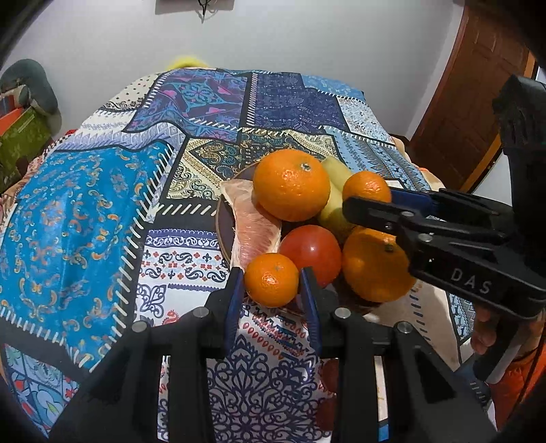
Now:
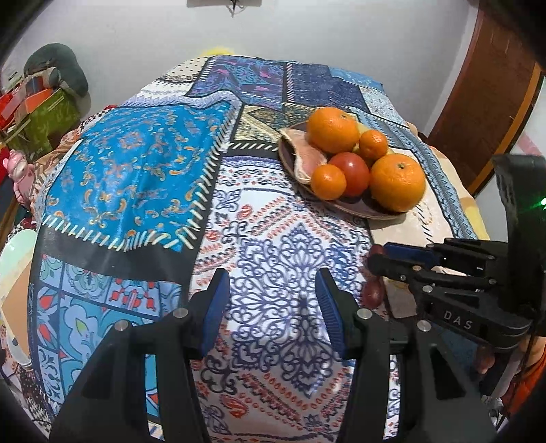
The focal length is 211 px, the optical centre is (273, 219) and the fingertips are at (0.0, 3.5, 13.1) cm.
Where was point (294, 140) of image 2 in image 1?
[235, 203]
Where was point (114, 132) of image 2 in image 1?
[40, 197]
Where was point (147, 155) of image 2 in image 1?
[66, 236]
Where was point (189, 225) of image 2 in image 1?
[113, 335]
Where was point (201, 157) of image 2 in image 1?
[119, 239]
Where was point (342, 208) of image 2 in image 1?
[295, 312]
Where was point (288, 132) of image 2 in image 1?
[229, 189]
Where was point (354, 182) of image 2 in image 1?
[316, 272]
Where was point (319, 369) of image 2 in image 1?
out of view
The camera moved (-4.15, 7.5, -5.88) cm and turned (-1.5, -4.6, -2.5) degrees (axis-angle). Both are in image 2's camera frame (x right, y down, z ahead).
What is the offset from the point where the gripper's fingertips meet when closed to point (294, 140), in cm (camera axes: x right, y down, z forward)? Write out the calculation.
In image 1: (235, 203)
Lens distortion: too large to triangulate
Depth by eye ≈ 23.5 cm
Right of the camera ≈ 2.4 cm
Down from the camera ≈ -9.4 cm
From the fingertips = (right, down, depth) - fingertips = (2.4, -9.4, 23.5) - (0.0, 3.5, 13.1) = (2.4, -12.9, 10.4) cm
Would closing now pinch that exact spot? no
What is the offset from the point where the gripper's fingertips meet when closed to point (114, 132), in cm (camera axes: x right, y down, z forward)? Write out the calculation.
In image 1: (40, 197)
Lens distortion: too large to triangulate
Depth by eye ≈ 19.8 cm
Right of the camera ≈ -20.9 cm
Down from the camera ≈ -11.4 cm
From the fingertips = (right, down, depth) - fingertips = (-20.9, -11.4, 19.8) - (0.0, 3.5, 13.1) = (-20.9, -14.9, 6.7) cm
Would closing now pinch that exact spot? no
